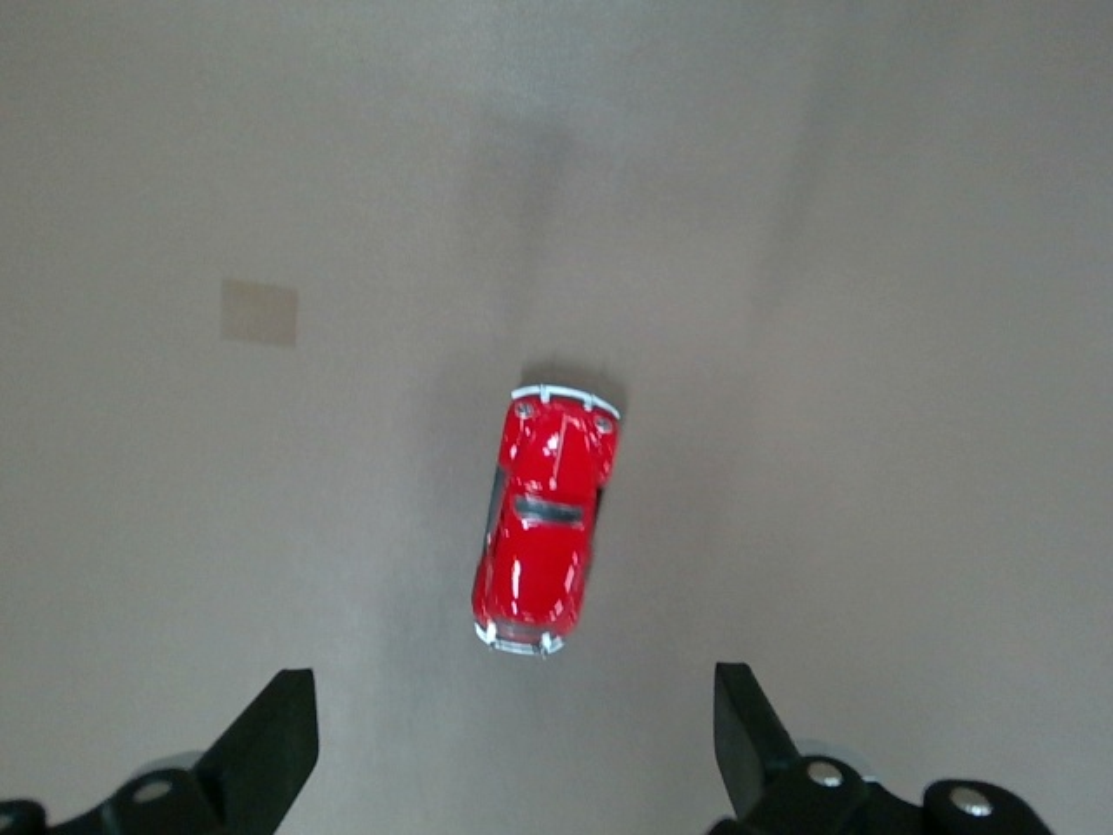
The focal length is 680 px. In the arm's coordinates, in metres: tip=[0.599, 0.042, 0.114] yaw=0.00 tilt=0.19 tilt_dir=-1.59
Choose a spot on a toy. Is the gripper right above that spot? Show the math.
Toy: at (546, 521)
Spot straight below the gripper: (535, 517)
Offset right in the picture ≈ 0.004 m
Offset up in the picture ≈ -0.001 m
Picture right, in the arm's axes = (cos(yaw), sin(yaw)) = (cos(0.00), sin(0.00)) = (1.000, 0.000)
Picture up, in the arm's axes = (-sin(yaw), cos(yaw)) = (0.000, 1.000)
Move = offset right · picture right + offset up · picture up = 0.004 · (1.000, 0.000) + (-0.001) · (0.000, 1.000) = (0.004, -0.001) m
New position = tip + move = (0.599, 0.042) + (0.004, -0.001) = (0.603, 0.041) m
Length of the move = √(0.004² + (-0.001)²) = 0.004 m
Lined up (within 0.02 m)? 0.004 < 0.02, so yes
